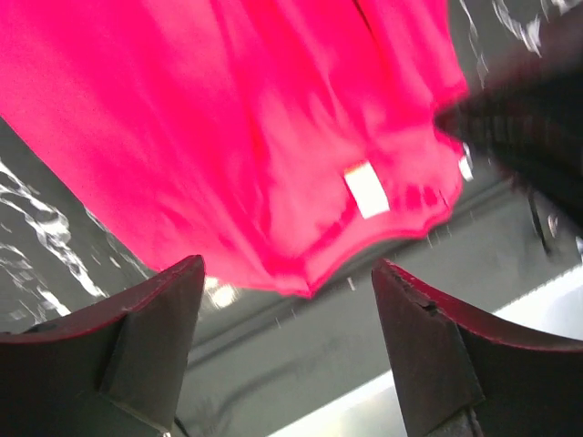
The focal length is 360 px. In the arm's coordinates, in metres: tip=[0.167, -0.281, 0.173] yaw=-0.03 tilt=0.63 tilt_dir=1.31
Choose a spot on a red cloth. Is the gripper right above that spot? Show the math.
Red cloth: pixel (207, 123)
Spot straight below the gripper: (260, 201)
Gap right in the picture ≈ -0.040 m
Gap up in the picture ≈ 0.060 m
Picture right, in the arm's axes = (cos(yaw), sin(yaw)) = (cos(-0.03), sin(-0.03)) = (1.000, -0.030)
Picture up, in the arm's axes = (-sin(yaw), cos(yaw)) = (0.030, 1.000)
Move = gap right * picture right + gap up * picture up = -0.040 * (1.000, -0.030) + 0.060 * (0.030, 1.000) = (-0.038, 0.061) m
Goal = tip + move = (0.167, -0.281) + (-0.038, 0.061) = (0.129, -0.220) m
Length of the move = sqrt((-0.038)^2 + 0.061^2) = 0.072 m
Lined up (within 0.02 m)? 0.072 >= 0.02, so no
